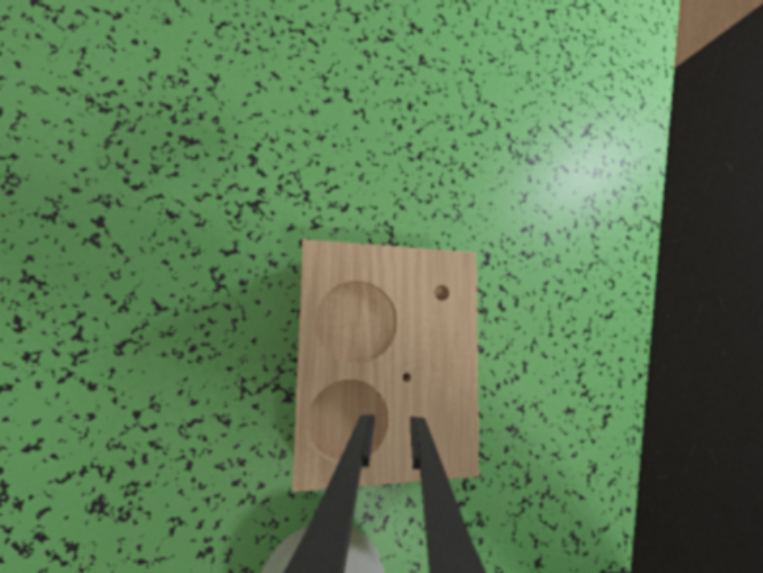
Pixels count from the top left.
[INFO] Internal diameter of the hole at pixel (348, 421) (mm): 48 millimetres
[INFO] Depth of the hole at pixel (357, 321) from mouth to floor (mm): 5 millimetres
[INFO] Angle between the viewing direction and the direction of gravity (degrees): 14 degrees
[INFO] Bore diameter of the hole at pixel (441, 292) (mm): 11 millimetres
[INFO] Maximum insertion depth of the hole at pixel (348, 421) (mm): 11 millimetres
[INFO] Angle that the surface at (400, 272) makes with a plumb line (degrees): 90 degrees
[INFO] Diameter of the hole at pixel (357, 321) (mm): 50 millimetres
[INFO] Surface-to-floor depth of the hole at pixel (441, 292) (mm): 9 millimetres
